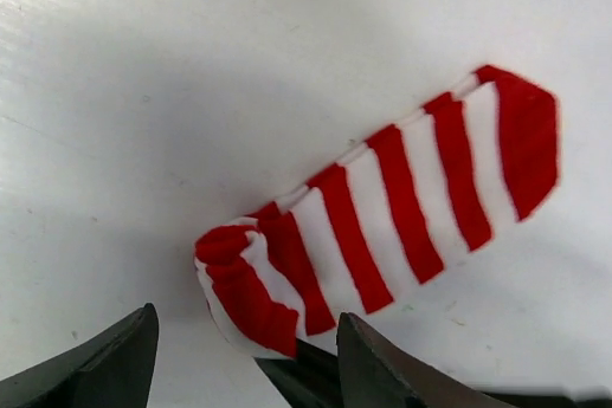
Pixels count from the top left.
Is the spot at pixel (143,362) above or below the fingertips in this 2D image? below
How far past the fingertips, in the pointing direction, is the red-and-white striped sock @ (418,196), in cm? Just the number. 8.7
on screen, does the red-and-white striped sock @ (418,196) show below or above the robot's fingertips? above
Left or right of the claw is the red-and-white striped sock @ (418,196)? right
